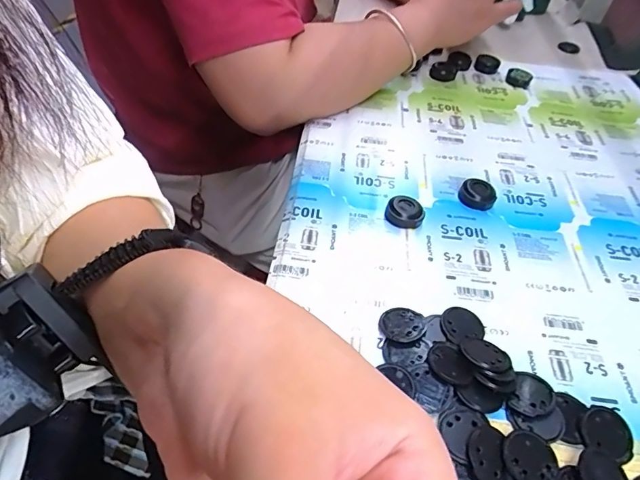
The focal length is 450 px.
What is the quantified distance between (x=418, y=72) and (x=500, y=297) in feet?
1.087

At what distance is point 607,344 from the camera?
0.984 feet

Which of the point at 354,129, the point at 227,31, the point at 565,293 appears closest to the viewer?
the point at 565,293

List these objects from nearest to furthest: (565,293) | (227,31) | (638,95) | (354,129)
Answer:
(565,293)
(227,31)
(354,129)
(638,95)

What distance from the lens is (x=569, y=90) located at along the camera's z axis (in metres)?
0.535

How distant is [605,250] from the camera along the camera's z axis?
36.2cm

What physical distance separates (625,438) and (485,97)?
37.9 centimetres

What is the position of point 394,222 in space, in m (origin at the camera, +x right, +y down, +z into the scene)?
(0.061, -0.015, 0.363)

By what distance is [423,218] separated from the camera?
0.363 m

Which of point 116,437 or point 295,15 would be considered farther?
point 295,15

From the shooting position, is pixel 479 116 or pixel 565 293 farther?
pixel 479 116

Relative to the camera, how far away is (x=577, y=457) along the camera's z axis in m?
0.250

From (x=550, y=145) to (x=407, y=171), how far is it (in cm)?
16.4

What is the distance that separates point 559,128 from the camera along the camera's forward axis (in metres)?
0.482

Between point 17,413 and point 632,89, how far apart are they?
66.9 centimetres

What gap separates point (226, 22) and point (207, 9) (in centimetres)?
2.0

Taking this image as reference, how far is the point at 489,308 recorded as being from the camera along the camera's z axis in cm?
31.5

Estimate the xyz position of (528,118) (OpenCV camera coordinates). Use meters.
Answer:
(0.230, -0.134, 0.495)

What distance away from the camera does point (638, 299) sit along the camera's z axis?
1.082 feet

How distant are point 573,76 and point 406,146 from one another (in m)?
0.292

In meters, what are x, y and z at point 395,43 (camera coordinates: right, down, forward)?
(0.080, -0.208, 0.473)

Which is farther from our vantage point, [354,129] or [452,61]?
[452,61]

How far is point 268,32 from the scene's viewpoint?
39.4 cm
